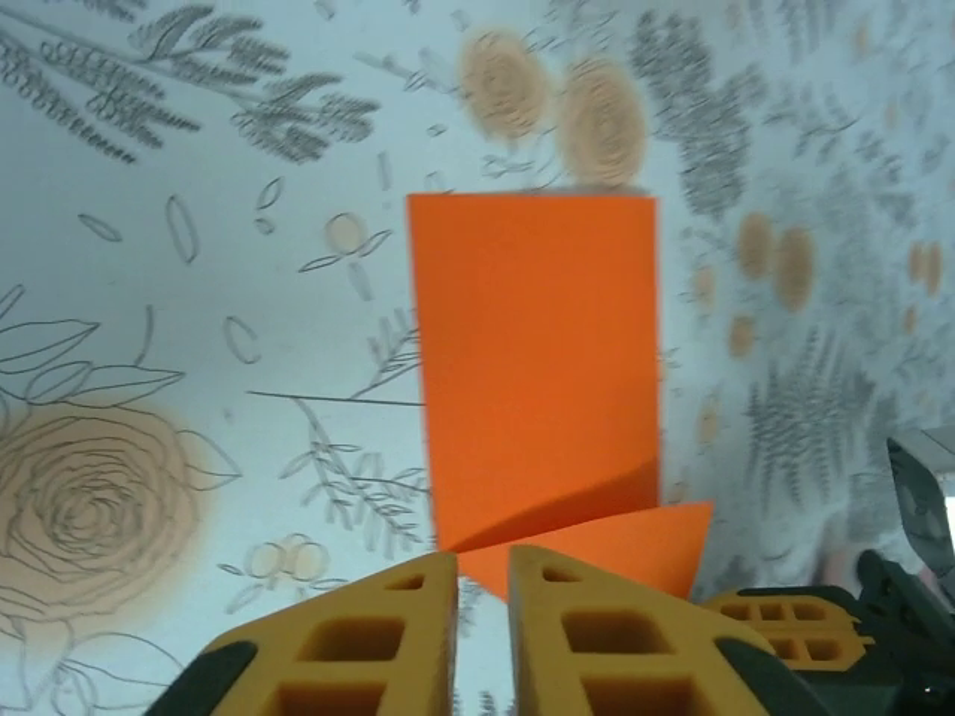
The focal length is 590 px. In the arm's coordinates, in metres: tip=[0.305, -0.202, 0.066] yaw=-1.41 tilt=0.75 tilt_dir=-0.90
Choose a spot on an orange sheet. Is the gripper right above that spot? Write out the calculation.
Orange sheet: at (534, 287)
Where the gripper would land: (327, 489)
Gap right in the image: about 0.066 m
Gap up in the image: about 0.047 m
Image right, in the arm's axes = (cos(yaw), sin(yaw)) = (cos(-1.41), sin(-1.41)) = (0.160, -0.987)
Image up, in the arm's axes = (-sin(yaw), cos(yaw)) = (0.987, 0.160)
Move = gap right * image right + gap up * image up = 0.066 * (0.160, -0.987) + 0.047 * (0.987, 0.160) = (0.057, -0.058) m
New position = tip + move = (0.305, -0.202) + (0.057, -0.058) = (0.362, -0.260) m
Distance to move = sqrt(0.057^2 + (-0.058)^2) = 0.081 m
Lined up (within 0.02 m)? 0.081 >= 0.02, so no
